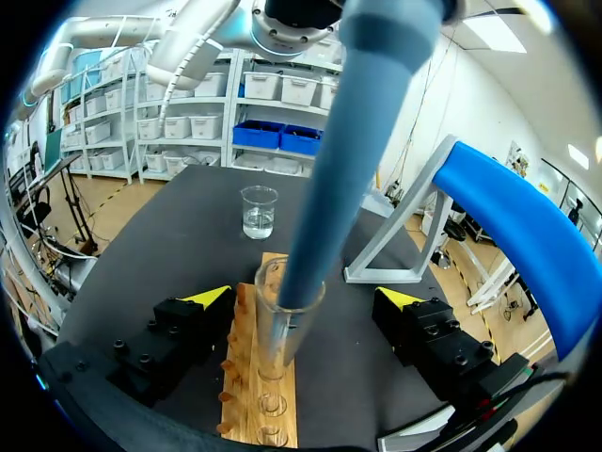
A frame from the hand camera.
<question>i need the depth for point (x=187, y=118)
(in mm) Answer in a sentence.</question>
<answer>Looking through the camera, point (x=187, y=118) is about 1498 mm away.</answer>
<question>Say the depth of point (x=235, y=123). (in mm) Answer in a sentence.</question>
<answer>Looking through the camera, point (x=235, y=123) is about 1670 mm away.</answer>
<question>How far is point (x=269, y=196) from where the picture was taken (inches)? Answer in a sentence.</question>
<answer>Along the camera's viewing axis, point (x=269, y=196) is 13.9 in out.</answer>
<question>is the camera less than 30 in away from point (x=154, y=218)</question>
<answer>Yes.</answer>
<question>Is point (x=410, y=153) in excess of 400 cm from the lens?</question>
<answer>No.</answer>
